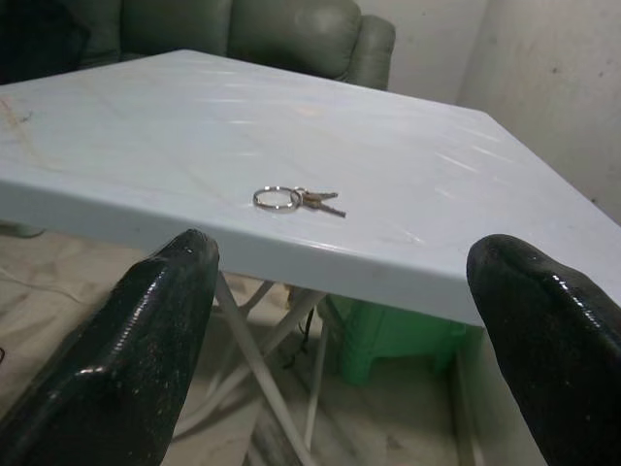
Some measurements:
The spot at 338,240 has a depth from the camera of 31.1 centimeters.
The spot at 463,213 has a depth from the camera of 39.2 centimeters.
The keys at 290,199 has a depth from the camera of 35.9 centimeters.
The spot at 155,119 has a depth from the camera of 49.5 centimeters.
The spot at 469,265 has a depth from the camera of 10.4 centimeters.
